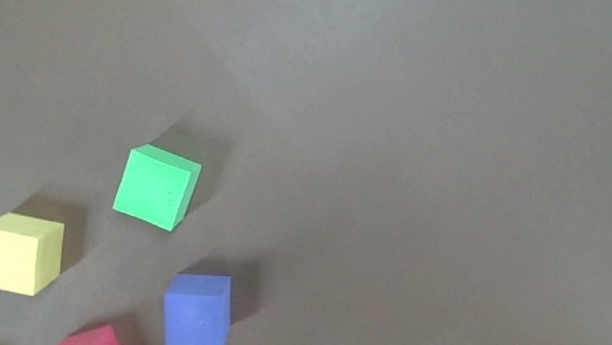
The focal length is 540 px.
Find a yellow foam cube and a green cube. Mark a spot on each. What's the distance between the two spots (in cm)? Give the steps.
Yellow foam cube: pixel (20, 247), depth ≈ 52.4 cm
Green cube: pixel (157, 187), depth ≈ 51.1 cm
Difference in the image plane ≈ 14.9 cm
Depth difference = 52.4 - 51.1 = 1.3 cm
Straight-line distance = √(difference in the image plane² + depth difference²) = √(14.9² + 1.3²) = 15.0 cm
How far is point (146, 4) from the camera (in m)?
0.53
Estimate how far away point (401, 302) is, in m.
0.60
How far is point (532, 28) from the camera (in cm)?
52.8
